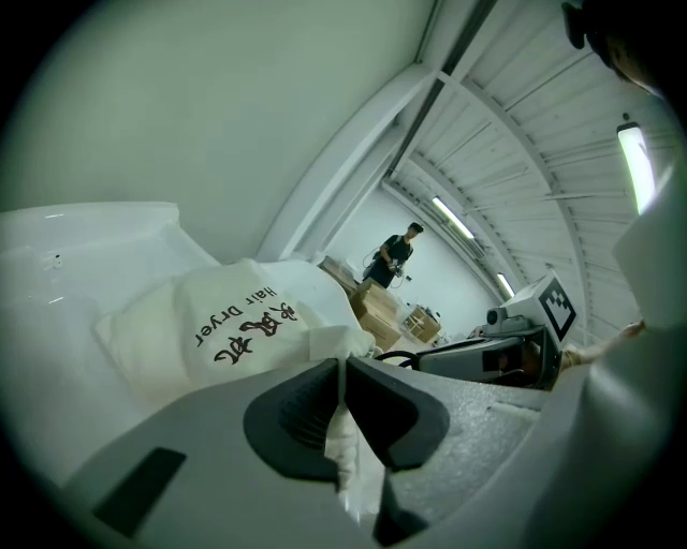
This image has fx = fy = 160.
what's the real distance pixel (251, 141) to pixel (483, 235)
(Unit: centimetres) Around 397.8 cm.
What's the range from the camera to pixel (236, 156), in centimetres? Around 41.5 cm.
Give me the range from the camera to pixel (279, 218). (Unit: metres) Around 1.022 m.
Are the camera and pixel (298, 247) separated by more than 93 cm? Yes.
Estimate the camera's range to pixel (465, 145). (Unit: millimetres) Around 1491 mm.
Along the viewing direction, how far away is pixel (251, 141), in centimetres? Around 42.1 cm.
